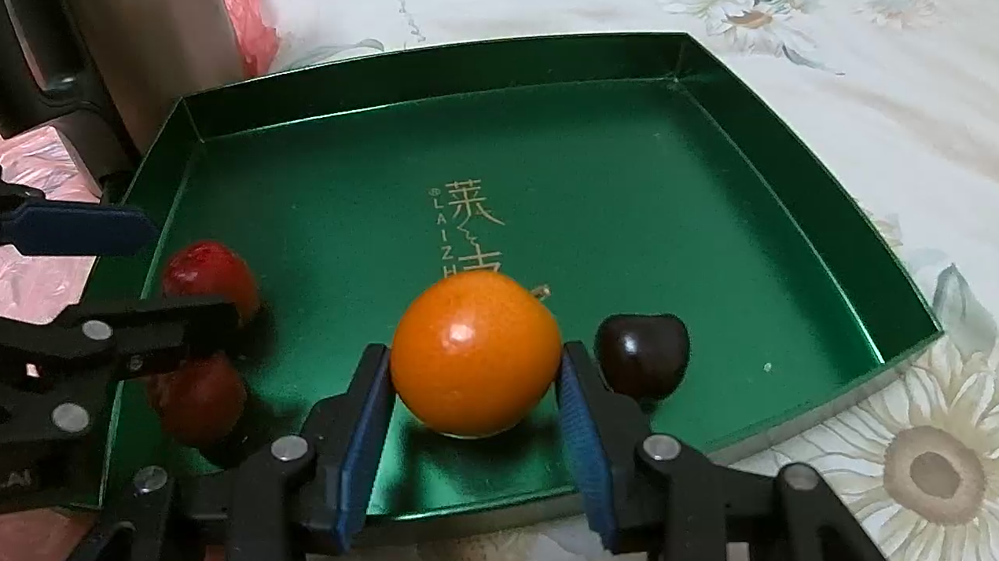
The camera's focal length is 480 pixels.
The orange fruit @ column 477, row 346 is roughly 36 millimeters across.
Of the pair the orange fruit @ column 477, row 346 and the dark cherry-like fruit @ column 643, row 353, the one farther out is the dark cherry-like fruit.
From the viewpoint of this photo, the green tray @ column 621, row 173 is 211 millimeters away.
